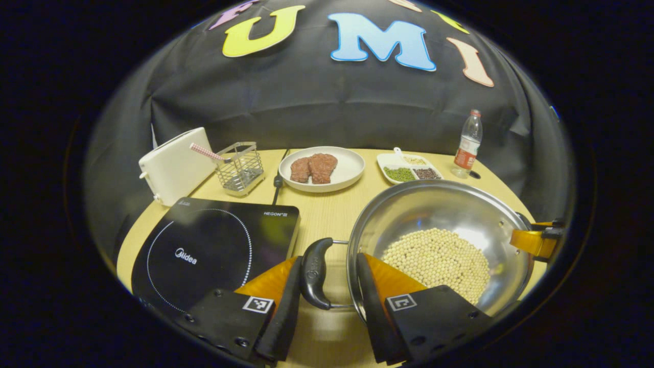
**Please tell me the depth of the steel pot seen at (440, 209) as seen from the camera. (Unit: centimetres) Round it.**
around 22 cm

**Please tell me the depth of the black induction cooktop seen at (204, 250) as seen from the camera. (Unit: centimetres) Round it.**
around 16 cm

**Please tell me the depth of the point at (243, 124) as seen from the camera. (Unit: centimetres) Round it.**
around 52 cm

**Please tell me the depth of the point at (373, 211) as seen from the camera. (Unit: centimetres) Round it.**
around 18 cm

**Please tell me the depth of the point at (285, 268) as seen from the camera. (Unit: centimetres) Round it.**
around 12 cm

